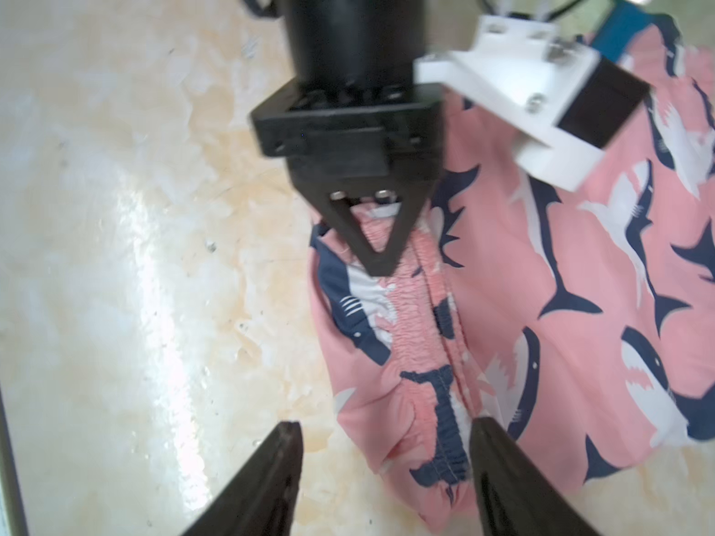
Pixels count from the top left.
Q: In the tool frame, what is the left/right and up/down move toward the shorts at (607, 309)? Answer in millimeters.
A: You'd move 174 mm right and 44 mm down.
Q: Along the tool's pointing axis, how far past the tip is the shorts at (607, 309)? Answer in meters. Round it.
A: About 0.14 m.
